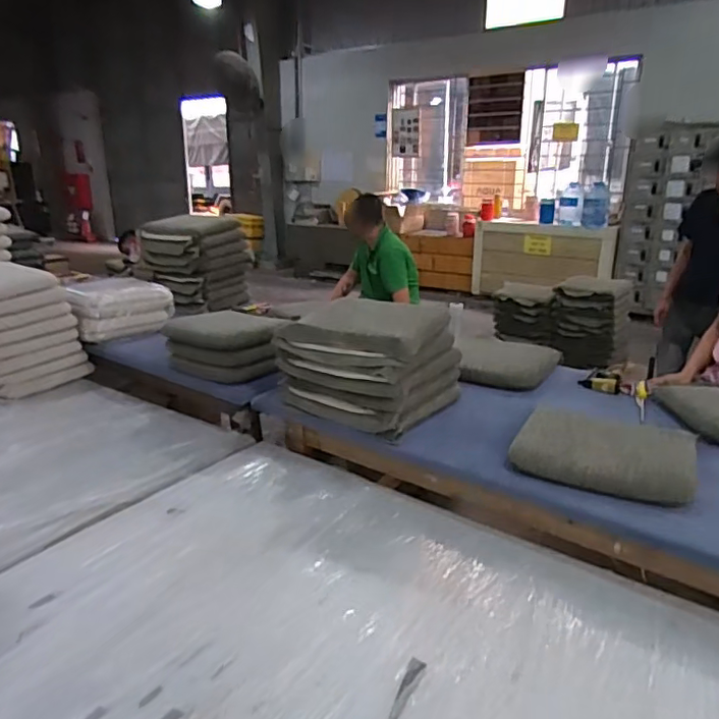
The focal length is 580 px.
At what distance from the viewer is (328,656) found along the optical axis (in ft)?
3.795

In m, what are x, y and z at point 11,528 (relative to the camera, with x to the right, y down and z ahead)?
(-0.936, 0.454, 1.570)

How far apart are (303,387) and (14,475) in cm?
91.9

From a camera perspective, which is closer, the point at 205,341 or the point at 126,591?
the point at 126,591

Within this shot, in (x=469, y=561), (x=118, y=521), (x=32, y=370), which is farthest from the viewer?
(x=32, y=370)

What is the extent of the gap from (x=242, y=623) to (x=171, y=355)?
4.122 feet

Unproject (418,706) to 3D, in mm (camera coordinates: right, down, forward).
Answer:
(104, 613, 1032)

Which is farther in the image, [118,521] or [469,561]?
[118,521]

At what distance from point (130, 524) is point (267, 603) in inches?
19.67

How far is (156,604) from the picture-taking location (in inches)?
50.88

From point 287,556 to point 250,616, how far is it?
19.6cm

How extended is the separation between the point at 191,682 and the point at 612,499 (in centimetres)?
103.8

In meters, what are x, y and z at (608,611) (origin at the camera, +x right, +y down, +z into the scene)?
(0.533, 0.540, 1.249)

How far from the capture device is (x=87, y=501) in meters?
1.644

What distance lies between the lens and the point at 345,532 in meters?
1.520

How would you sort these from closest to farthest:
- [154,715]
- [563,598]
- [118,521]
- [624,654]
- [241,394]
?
[154,715], [624,654], [563,598], [118,521], [241,394]

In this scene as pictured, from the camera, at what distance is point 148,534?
1.528 metres

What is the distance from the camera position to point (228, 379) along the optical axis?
2166mm

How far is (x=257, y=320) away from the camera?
207.6cm

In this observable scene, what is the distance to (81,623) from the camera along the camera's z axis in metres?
1.237

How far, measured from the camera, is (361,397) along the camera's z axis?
177.0 cm

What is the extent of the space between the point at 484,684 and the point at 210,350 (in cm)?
147.9

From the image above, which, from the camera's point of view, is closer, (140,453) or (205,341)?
(140,453)
